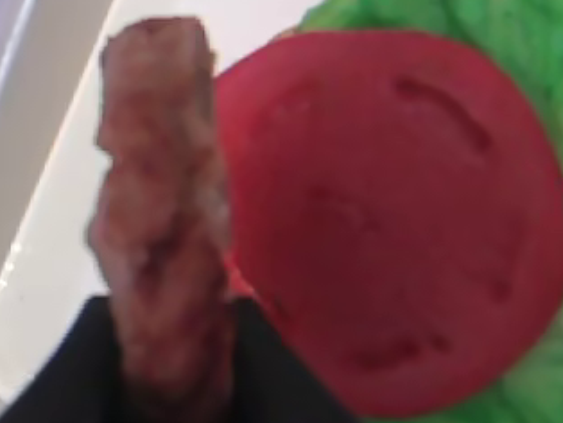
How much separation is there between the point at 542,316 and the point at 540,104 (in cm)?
4.0

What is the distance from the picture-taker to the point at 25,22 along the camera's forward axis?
21.7cm

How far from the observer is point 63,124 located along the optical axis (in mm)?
246

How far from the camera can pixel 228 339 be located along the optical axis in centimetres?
10.2

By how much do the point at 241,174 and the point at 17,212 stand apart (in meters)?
0.098

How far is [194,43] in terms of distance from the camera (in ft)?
0.334

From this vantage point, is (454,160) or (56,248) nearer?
(454,160)

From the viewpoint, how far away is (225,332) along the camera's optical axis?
0.102 meters

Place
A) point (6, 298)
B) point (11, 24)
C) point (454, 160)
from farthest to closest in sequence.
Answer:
point (6, 298)
point (11, 24)
point (454, 160)

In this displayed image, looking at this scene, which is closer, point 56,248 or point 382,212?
point 382,212

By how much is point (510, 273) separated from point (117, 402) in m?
0.098

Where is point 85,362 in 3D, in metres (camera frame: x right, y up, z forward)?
(-0.022, -0.017, 0.096)

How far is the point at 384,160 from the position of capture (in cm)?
17.5

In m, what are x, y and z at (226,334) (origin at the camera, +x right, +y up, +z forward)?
(-0.006, -0.014, 0.102)

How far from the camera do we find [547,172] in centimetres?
17.1

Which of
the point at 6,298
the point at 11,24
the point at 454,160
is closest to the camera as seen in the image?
the point at 454,160

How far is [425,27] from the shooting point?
18.0 cm

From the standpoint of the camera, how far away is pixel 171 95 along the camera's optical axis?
96mm

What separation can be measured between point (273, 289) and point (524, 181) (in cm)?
5.4

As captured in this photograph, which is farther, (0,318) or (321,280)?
(0,318)

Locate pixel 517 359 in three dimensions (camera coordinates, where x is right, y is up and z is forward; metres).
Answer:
(0.045, -0.029, 0.179)
